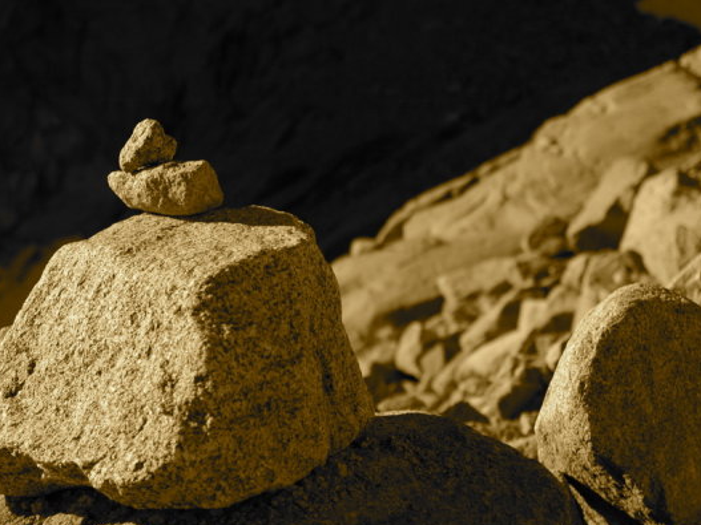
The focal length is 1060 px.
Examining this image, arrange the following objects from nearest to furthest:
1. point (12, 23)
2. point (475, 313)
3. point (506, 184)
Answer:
point (475, 313)
point (506, 184)
point (12, 23)

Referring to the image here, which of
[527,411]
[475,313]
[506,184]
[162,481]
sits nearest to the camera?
[162,481]

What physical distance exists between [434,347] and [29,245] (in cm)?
484

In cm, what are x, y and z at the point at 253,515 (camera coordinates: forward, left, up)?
(254, 23, -60)

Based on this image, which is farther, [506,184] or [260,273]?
[506,184]

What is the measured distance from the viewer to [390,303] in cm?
621

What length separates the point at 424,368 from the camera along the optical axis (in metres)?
5.55

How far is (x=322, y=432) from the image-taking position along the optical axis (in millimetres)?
2553

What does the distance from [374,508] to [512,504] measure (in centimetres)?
38

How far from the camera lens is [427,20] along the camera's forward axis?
32.2ft

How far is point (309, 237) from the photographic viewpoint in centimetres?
265

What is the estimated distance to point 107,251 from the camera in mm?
2695

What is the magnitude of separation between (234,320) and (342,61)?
774 centimetres

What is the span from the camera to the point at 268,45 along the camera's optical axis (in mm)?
10145

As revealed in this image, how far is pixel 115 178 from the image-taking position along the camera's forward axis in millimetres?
2956

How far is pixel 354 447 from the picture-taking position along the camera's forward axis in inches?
111

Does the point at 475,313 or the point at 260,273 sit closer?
the point at 260,273

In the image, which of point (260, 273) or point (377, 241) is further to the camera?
point (377, 241)

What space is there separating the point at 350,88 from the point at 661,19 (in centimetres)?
274

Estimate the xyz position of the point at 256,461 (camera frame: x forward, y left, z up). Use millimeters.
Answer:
(2414, 215, -454)

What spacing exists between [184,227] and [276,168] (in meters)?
6.37

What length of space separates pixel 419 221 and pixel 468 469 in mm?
4390

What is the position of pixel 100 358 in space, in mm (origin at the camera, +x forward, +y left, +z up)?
(2555, 606, -232)
